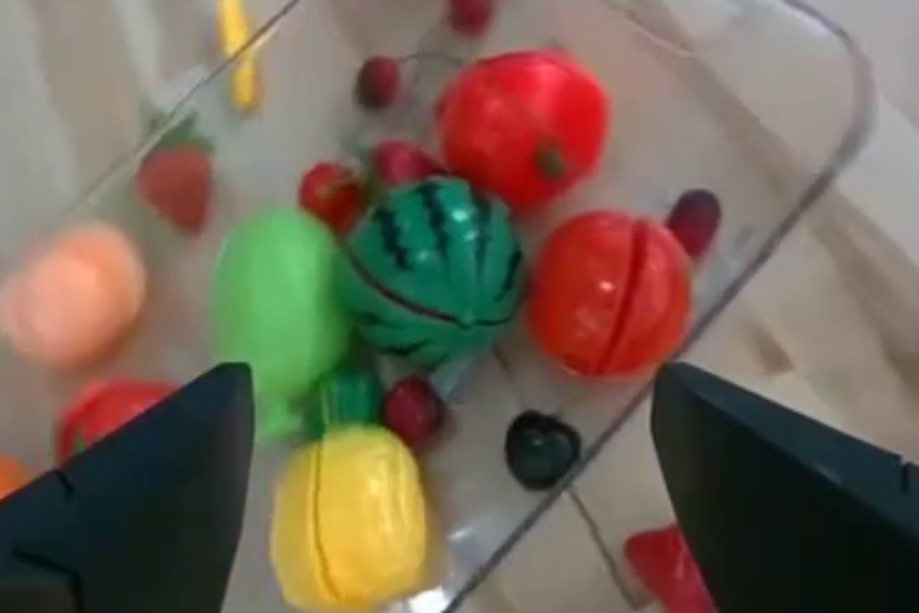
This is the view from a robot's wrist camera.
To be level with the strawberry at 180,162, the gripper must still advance 225 millimetres.
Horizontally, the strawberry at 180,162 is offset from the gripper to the left.
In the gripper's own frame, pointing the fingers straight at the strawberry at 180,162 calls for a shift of 100 millimetres left and 22 millimetres down.
